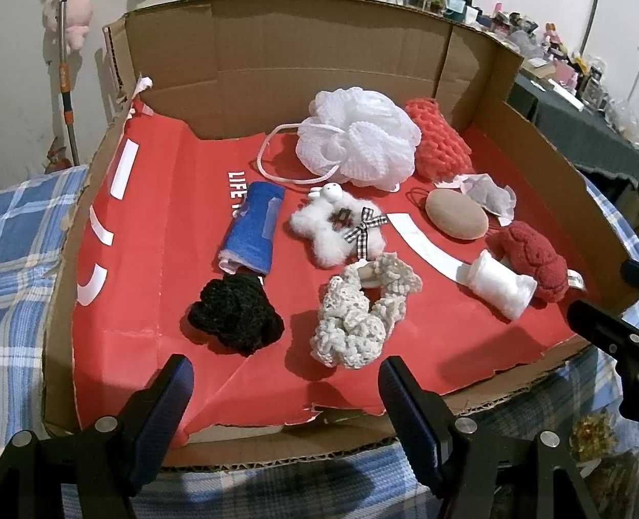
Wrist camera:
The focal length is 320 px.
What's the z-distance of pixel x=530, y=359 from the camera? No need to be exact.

0.16m

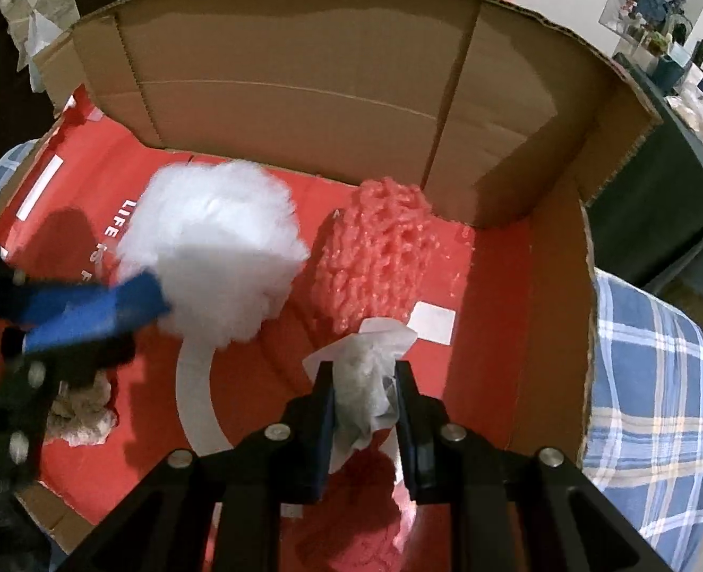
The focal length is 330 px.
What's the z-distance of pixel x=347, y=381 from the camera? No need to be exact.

0.11m

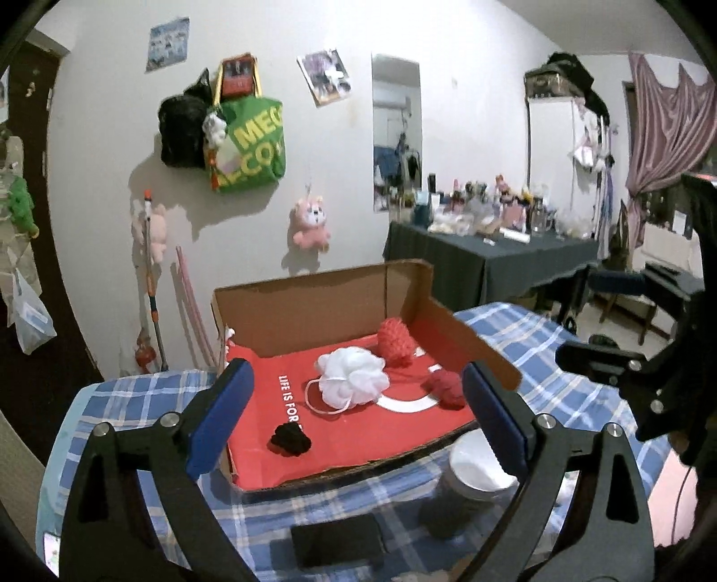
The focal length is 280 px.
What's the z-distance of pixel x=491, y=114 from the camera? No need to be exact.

1.43m

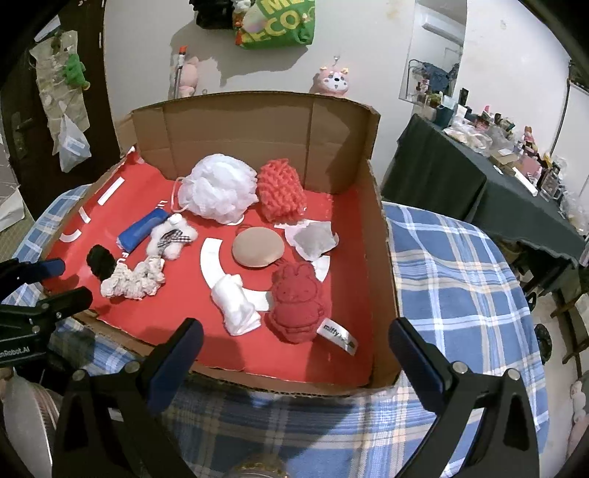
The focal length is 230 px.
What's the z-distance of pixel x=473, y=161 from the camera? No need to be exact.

0.49m

